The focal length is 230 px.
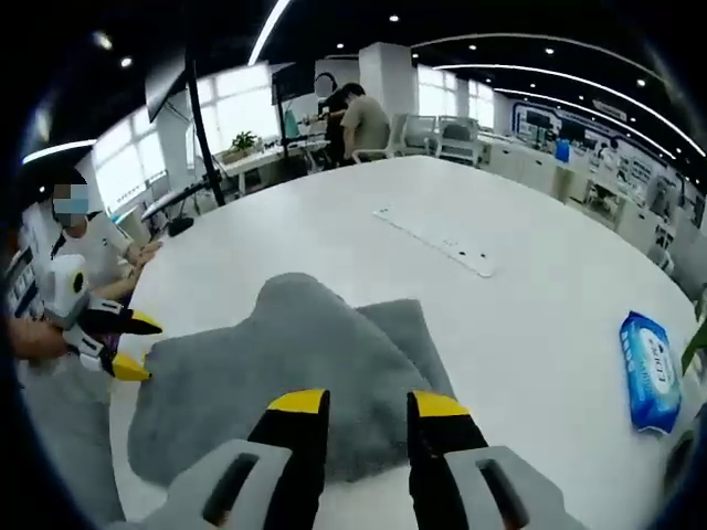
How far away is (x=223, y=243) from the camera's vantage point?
43.1cm

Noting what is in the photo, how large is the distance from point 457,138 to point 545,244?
2401 millimetres

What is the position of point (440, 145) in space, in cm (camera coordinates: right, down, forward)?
(85.0, -156.1, 220.2)

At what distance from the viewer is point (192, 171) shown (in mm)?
589

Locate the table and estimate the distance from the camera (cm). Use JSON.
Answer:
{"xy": [530, 287], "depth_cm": 26.2}

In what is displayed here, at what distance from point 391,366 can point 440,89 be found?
6.254m

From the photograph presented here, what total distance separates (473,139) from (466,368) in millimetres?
2646

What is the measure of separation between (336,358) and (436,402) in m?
0.098

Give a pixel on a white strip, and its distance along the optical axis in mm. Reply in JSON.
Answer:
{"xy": [435, 237], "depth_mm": 370}

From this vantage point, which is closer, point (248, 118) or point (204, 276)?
point (204, 276)

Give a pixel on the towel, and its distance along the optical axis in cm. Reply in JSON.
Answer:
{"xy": [286, 353], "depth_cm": 17.3}

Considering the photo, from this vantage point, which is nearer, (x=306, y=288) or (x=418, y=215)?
(x=306, y=288)

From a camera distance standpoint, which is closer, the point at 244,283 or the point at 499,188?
the point at 244,283

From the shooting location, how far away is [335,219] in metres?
0.450

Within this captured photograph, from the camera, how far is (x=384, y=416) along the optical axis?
14.4 centimetres

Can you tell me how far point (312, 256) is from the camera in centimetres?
35.1

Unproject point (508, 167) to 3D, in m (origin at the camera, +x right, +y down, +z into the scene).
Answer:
(1.489, -1.206, 1.865)

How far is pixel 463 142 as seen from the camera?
80.76 inches

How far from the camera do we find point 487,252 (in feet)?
1.084

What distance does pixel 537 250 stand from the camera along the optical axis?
12.96 inches
